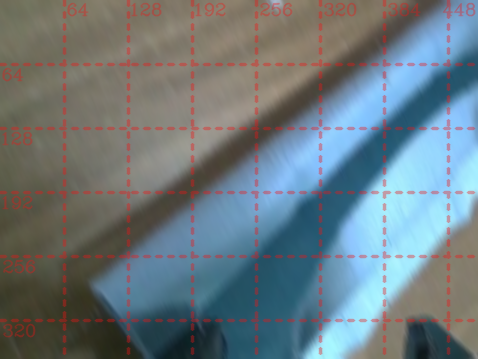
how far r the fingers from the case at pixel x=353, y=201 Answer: 31 millimetres.
